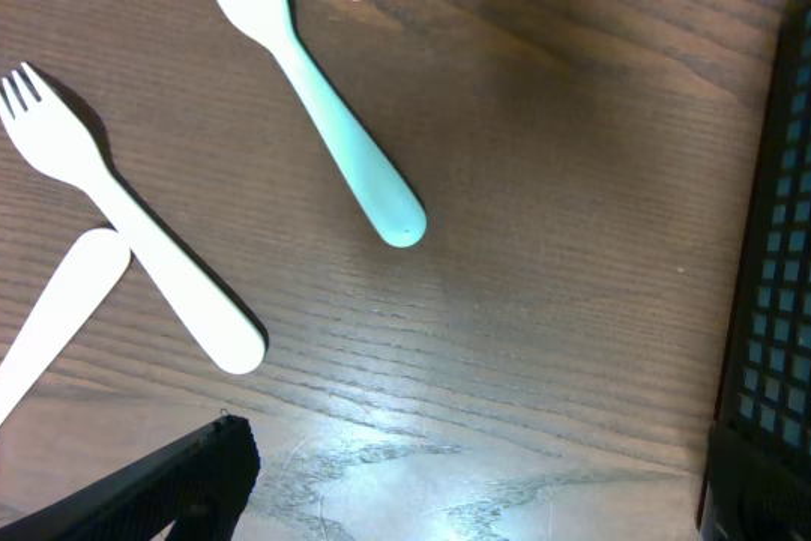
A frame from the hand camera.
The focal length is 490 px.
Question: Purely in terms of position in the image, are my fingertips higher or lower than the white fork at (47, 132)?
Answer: Lower

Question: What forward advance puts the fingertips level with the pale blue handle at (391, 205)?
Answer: 13.6 cm

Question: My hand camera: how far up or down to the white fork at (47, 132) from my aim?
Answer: Up: 3.6 cm

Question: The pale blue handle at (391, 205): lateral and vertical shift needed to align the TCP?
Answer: Left: 3.7 cm; up: 0.3 cm

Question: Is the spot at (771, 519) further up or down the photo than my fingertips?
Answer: Down

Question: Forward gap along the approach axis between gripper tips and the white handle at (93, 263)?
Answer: 11.7 cm

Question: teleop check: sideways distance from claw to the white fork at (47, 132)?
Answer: Left: 17.8 cm

